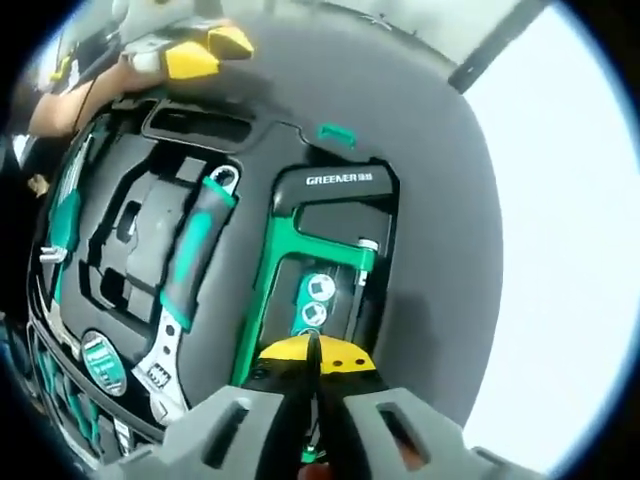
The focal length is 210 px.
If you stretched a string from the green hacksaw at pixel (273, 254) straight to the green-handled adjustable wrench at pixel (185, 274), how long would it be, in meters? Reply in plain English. Roughly 0.057m.
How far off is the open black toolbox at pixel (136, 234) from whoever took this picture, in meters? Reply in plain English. The camera is 0.105m from the open black toolbox at pixel (136, 234).
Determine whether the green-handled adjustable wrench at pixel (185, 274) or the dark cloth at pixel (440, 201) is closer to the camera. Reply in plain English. It looks like the green-handled adjustable wrench is nearer.
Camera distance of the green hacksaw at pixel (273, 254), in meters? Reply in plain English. About 0.128m.
